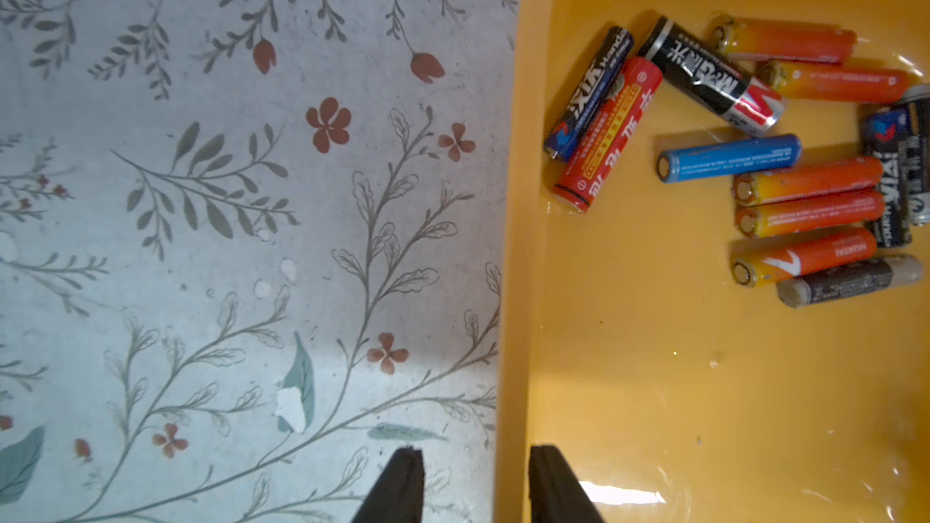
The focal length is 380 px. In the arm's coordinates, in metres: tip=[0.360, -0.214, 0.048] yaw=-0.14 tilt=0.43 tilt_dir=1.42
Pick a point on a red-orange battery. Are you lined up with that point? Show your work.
Red-orange battery: at (633, 89)
Where the gripper would land: (486, 465)
Error right in the image ≈ 0.048 m
Error up in the image ≈ 0.099 m
Image right, in the arm's axes = (cos(yaw), sin(yaw)) = (cos(-0.14), sin(-0.14)) = (0.990, -0.140)
Image up, in the arm's axes = (-sin(yaw), cos(yaw)) = (0.140, 0.990)
Move = error right × image right + error up × image up = 0.048 × (0.990, -0.140) + 0.099 × (0.140, 0.990) = (0.061, 0.091) m
Target = tip + move = (0.360, -0.214) + (0.061, 0.091) = (0.421, -0.123) m
Distance to move = √(0.061² + 0.091²) = 0.110 m
Lined up (within 0.02 m)? 0.110 ≥ 0.02, so no
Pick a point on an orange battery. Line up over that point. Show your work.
Orange battery: at (850, 246)
Where the gripper would land: (486, 465)
Error right in the image ≈ 0.123 m
Error up in the image ≈ 0.051 m
Image right, in the arm's axes = (cos(yaw), sin(yaw)) = (cos(-0.14), sin(-0.14)) = (0.990, -0.140)
Image up, in the arm's axes = (-sin(yaw), cos(yaw)) = (0.140, 0.990)
Move = error right × image right + error up × image up = 0.123 × (0.990, -0.140) + 0.051 × (0.140, 0.990) = (0.129, 0.033) m
Target = tip + move = (0.360, -0.214) + (0.129, 0.033) = (0.489, -0.181) m
Distance to move = √(0.129² + 0.033²) = 0.133 m
Already lined up (within 0.02 m)? 0.133 ≥ 0.02, so no
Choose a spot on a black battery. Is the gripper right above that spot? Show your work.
Black battery: at (726, 89)
Where the gripper would land: (486, 465)
Error right in the image ≈ 0.078 m
Error up in the image ≈ 0.099 m
Image right, in the arm's axes = (cos(yaw), sin(yaw)) = (cos(-0.14), sin(-0.14)) = (0.990, -0.140)
Image up, in the arm's axes = (-sin(yaw), cos(yaw)) = (0.140, 0.990)
Move = error right × image right + error up × image up = 0.078 × (0.990, -0.140) + 0.099 × (0.140, 0.990) = (0.091, 0.087) m
Target = tip + move = (0.360, -0.214) + (0.091, 0.087) = (0.451, -0.127) m
Distance to move = √(0.091² + 0.087²) = 0.126 m
Lined up (within 0.02 m)? 0.126 ≥ 0.02, so no
